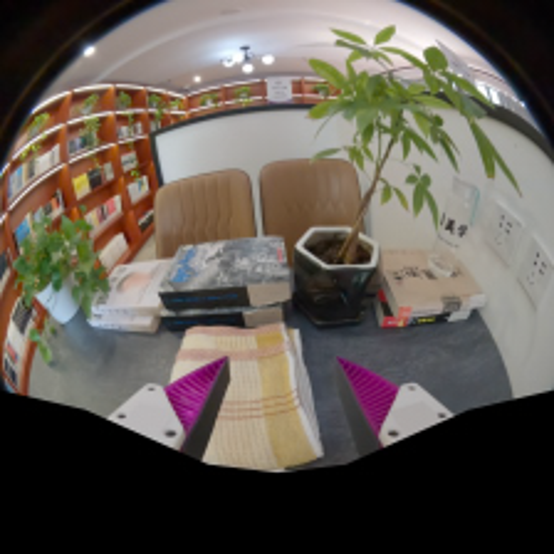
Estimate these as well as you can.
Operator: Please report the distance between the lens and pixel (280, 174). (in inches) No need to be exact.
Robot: 30 in
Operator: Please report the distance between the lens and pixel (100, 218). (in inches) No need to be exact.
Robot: 66 in
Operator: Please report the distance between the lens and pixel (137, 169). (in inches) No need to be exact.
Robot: 88 in
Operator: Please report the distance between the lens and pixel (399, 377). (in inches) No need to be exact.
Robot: 10 in
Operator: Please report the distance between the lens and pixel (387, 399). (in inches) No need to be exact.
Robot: 3 in
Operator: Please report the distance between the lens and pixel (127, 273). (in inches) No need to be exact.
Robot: 17 in
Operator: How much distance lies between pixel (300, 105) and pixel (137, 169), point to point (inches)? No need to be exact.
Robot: 98 in
